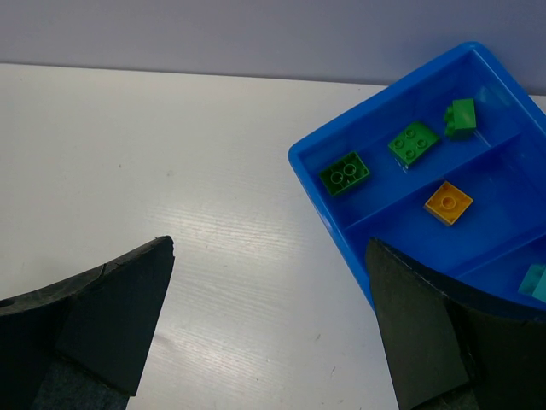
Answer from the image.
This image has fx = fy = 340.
To carry something from the orange-yellow brick near 448,202 over to the green brick near 350,171, which direction in the camera image does the arm travel, right or left? left
If a sheet slid horizontally across the camera's lens and covered the orange-yellow brick near 448,202 before the green brick near 350,171, which side did it come in from, left or right? right
Pulling the blue bin near 490,248 to centre it in the picture: is the trailing edge its right or left side? right
